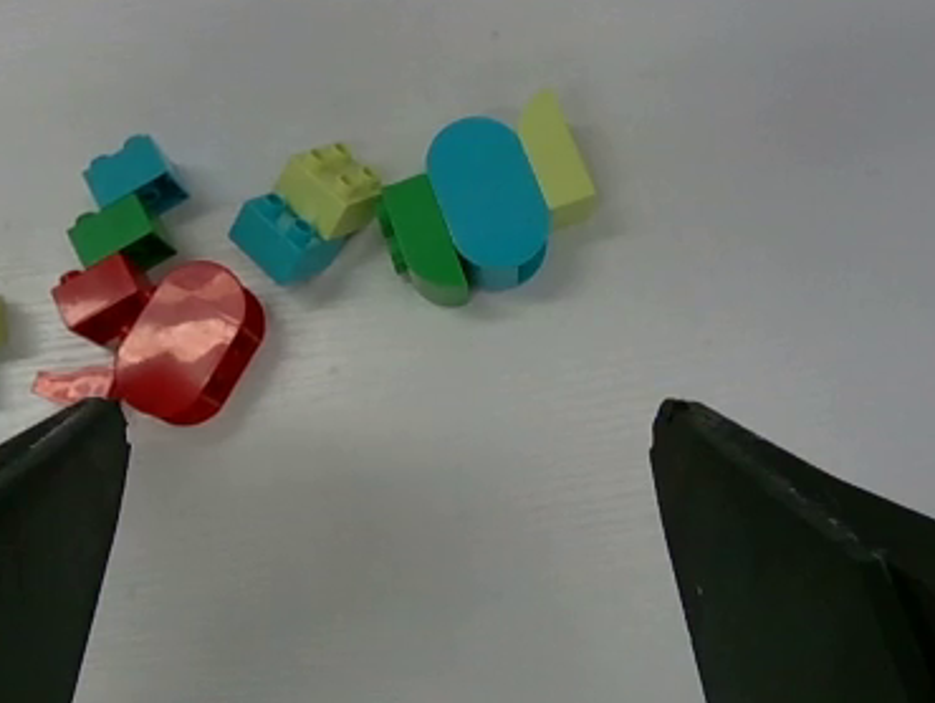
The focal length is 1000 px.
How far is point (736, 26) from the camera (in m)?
0.418
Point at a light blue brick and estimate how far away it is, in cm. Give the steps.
Position in the image: (281, 241)
Endpoints: (238, 212), (322, 269)
Span in pixels = sqrt((322 - 238)^2 + (269 - 212)^2) = 102 px
Actual span: about 3.9 cm
Distance from the camera = focal length * actual span / span in pixels = 1000 * 3.9 / 102 = 38.2 cm
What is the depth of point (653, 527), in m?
0.370
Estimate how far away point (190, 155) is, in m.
0.430
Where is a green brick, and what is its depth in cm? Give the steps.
Position in the image: (125, 228)
Endpoints: (80, 260), (156, 221)
Span in pixels = sqrt((156 - 80)^2 + (260 - 221)^2) = 85 px
Actual span: about 3.4 cm
Distance from the camera = focal length * actual span / span in pixels = 1000 * 3.4 / 85 = 40.0 cm
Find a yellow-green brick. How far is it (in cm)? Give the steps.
Position in the image: (547, 132)
Endpoints: (532, 97), (580, 220)
Span in pixels = sqrt((580 - 532)^2 + (220 - 97)^2) = 132 px
Actual span: about 5.1 cm
Distance from the camera = focal length * actual span / span in pixels = 1000 * 5.1 / 132 = 38.6 cm
